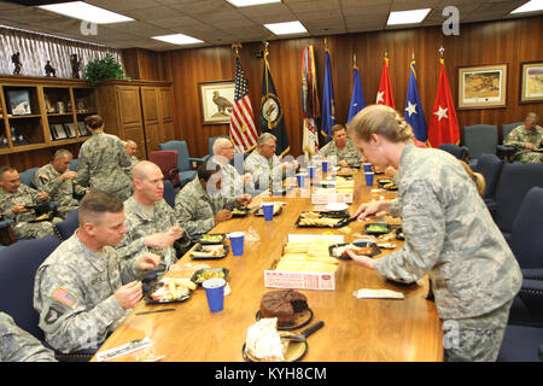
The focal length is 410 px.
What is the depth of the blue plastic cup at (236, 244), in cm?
216.4
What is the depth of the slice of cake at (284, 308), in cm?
149.9
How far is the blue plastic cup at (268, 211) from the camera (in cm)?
279.0
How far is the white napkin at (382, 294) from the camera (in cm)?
163.0
